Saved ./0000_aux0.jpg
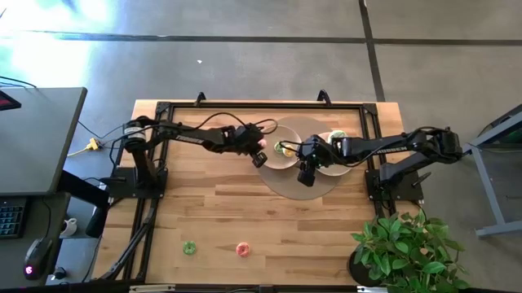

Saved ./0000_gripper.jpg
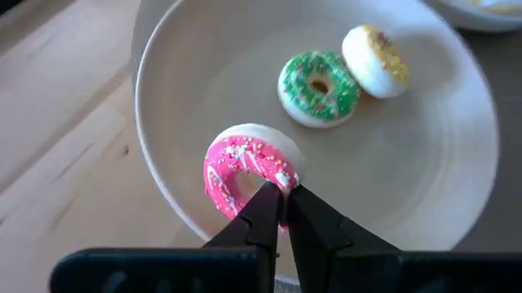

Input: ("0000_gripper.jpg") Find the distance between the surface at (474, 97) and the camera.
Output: About 15.7 cm.
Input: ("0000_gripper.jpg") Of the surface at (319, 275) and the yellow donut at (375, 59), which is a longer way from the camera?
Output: The yellow donut at (375, 59).
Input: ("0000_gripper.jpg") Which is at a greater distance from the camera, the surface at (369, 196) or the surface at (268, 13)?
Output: The surface at (268, 13).
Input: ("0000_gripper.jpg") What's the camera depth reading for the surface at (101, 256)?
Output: About 3.4 cm.
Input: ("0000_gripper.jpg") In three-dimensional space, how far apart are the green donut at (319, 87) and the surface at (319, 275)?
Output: About 11.7 cm.
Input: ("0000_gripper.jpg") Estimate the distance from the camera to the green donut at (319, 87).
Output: About 16.0 cm.
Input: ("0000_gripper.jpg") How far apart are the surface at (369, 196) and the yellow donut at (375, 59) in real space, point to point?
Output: About 7.8 cm.
